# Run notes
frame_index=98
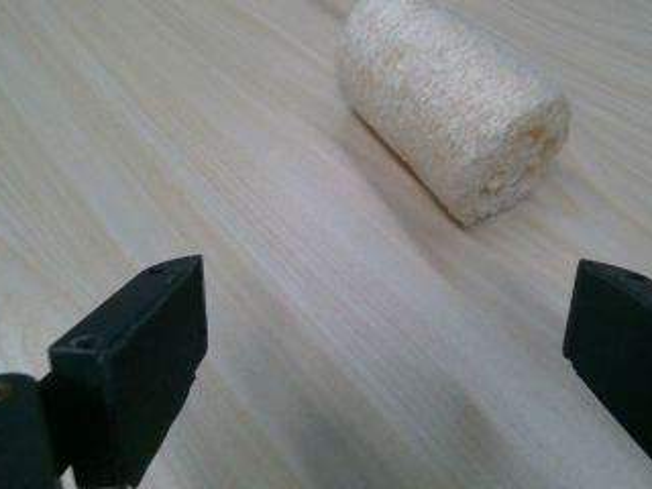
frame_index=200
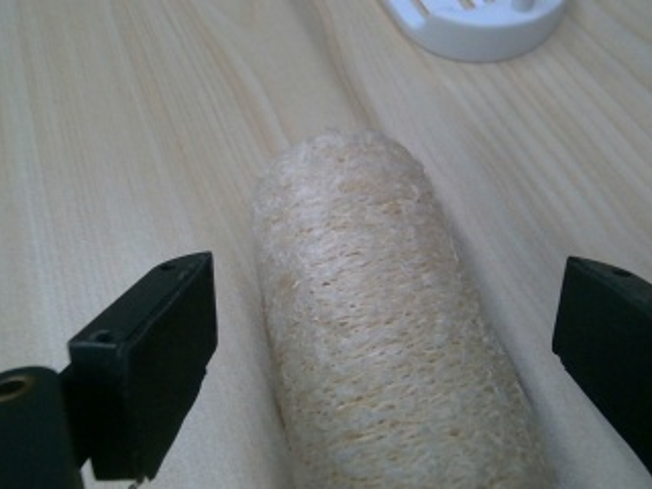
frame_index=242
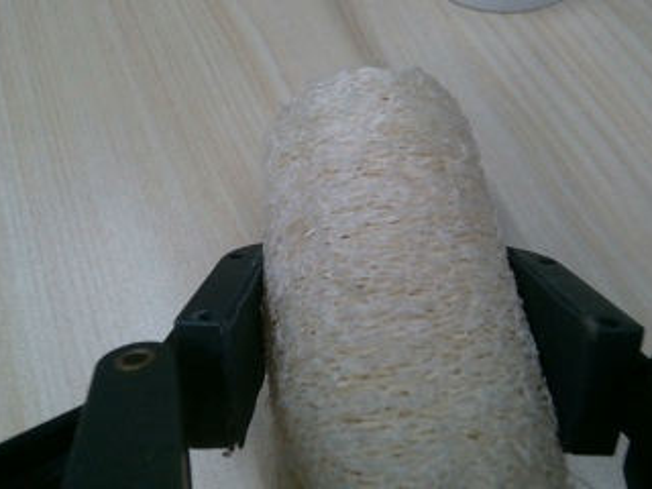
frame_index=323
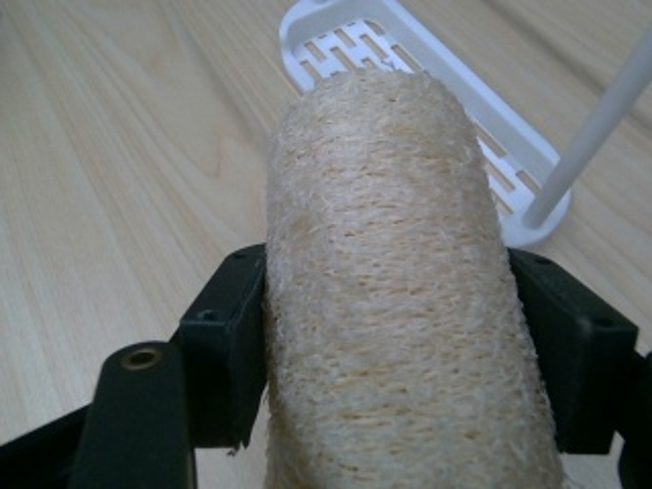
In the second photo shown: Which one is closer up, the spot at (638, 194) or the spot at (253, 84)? When the spot at (638, 194) and the spot at (253, 84) are compared by distance to the camera, the closer is the spot at (638, 194).
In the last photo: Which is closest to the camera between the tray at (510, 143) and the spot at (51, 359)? Checking the tray at (510, 143) against the spot at (51, 359), the one with less depth is the spot at (51, 359).
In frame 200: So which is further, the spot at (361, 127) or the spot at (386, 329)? Ranking the spot at (361, 127) and the spot at (386, 329) by depth, the farther comes out as the spot at (361, 127).
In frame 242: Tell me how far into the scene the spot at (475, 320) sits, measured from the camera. The spot at (475, 320) sits 2.5 inches from the camera.
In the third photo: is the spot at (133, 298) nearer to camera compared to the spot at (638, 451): no
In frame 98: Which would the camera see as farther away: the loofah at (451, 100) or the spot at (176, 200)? Of the loofah at (451, 100) and the spot at (176, 200), the more distant from the viewpoint is the spot at (176, 200).
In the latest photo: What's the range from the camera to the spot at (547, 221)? The range from the camera to the spot at (547, 221) is 6.4 inches.
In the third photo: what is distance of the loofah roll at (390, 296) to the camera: Measured from the camera, the loofah roll at (390, 296) is 2.5 inches away.
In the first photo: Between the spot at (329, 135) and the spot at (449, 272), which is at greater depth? Of the spot at (329, 135) and the spot at (449, 272), the one with the larger depth is the spot at (329, 135).
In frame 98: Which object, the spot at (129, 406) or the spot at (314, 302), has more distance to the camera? Of the spot at (129, 406) and the spot at (314, 302), the one with the larger depth is the spot at (314, 302).
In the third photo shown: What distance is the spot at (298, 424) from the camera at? The spot at (298, 424) has a depth from the camera of 2.5 inches.
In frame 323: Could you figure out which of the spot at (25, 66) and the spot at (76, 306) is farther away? Depth comparison of the spot at (25, 66) and the spot at (76, 306): the farther is the spot at (25, 66).
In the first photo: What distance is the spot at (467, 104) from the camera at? The photo places the spot at (467, 104) at a depth of 5.1 inches.
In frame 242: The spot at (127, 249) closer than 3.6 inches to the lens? no
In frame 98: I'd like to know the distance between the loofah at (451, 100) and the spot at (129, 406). The loofah at (451, 100) and the spot at (129, 406) sit about 4.5 inches from each other.
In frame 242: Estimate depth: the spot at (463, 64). Relative to the camera, the spot at (463, 64) sits at a depth of 5.6 inches.
